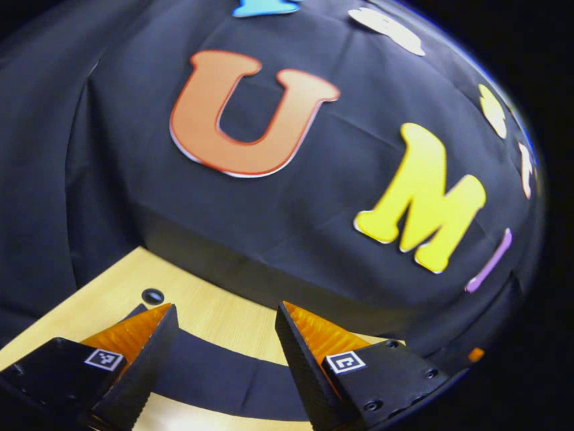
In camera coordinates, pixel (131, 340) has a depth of 6.8 centimetres.
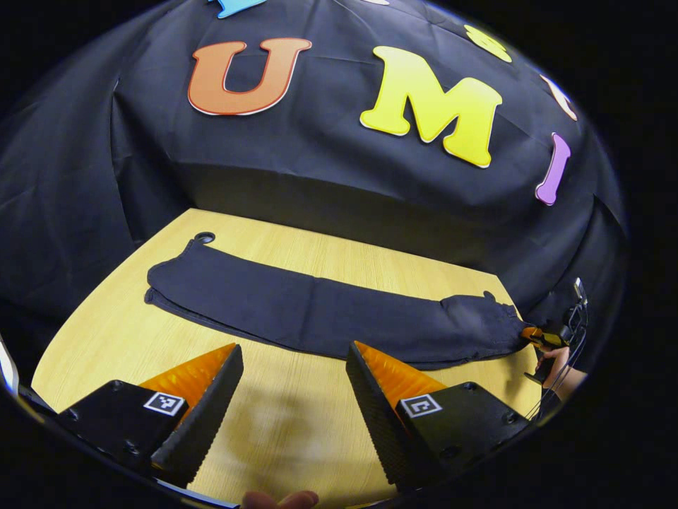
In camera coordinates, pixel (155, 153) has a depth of 41.7 centimetres.
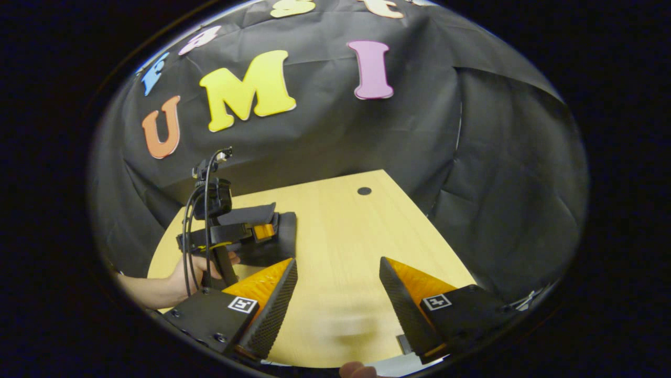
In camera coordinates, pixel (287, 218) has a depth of 50.1 centimetres.
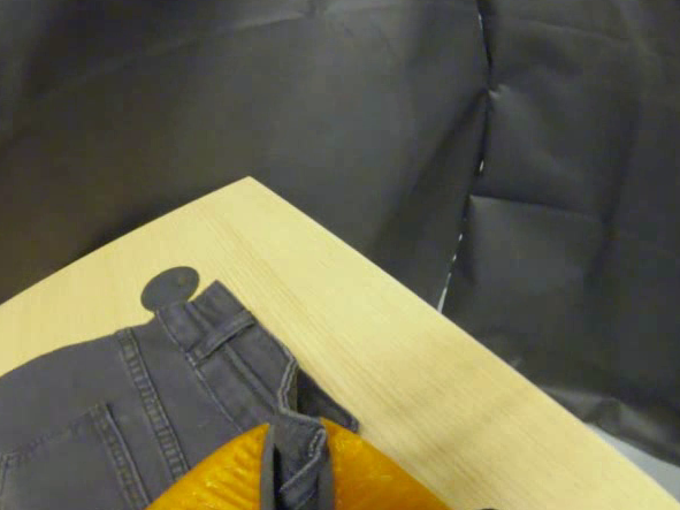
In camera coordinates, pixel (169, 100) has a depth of 26.7 centimetres.
